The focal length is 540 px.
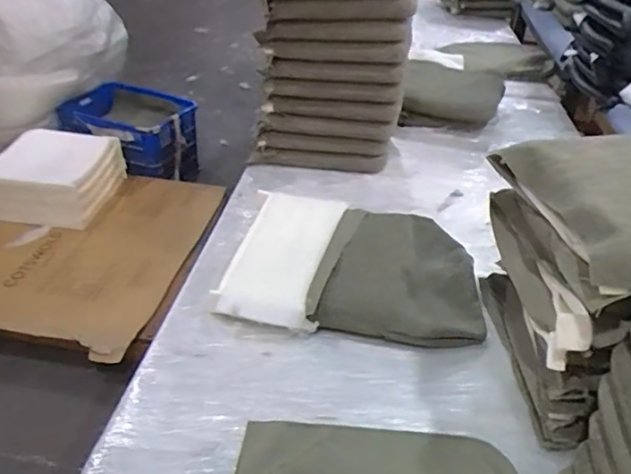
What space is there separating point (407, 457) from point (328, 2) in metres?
1.20

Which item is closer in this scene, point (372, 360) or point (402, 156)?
point (372, 360)

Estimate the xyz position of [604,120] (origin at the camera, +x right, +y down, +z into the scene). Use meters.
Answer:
(1.116, -0.450, 2.095)

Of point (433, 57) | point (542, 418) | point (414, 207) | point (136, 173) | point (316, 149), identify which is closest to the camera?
point (542, 418)

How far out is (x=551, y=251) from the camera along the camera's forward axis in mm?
915

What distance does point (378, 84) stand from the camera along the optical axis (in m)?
1.64

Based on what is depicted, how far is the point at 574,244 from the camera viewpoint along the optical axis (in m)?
0.82

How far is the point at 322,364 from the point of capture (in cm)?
109.8

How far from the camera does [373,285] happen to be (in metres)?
1.20

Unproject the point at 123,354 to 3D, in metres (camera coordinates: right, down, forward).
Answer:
(-0.636, 0.390, 1.801)

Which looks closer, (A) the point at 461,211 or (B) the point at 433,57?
(A) the point at 461,211

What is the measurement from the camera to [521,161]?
3.340ft

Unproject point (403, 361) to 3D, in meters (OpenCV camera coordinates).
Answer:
(0.180, 0.256, 1.113)

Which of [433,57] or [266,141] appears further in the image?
[433,57]

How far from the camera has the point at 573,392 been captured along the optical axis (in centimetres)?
90.4

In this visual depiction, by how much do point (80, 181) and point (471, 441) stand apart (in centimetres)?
192.0

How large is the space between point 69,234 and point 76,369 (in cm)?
68.0

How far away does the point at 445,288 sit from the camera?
1.31 m

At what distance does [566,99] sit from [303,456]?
7.205 ft

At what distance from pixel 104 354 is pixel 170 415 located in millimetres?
901

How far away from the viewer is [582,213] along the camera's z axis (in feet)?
2.73

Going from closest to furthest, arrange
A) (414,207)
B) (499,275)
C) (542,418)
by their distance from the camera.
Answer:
(542,418)
(499,275)
(414,207)

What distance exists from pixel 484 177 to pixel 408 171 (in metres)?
0.25
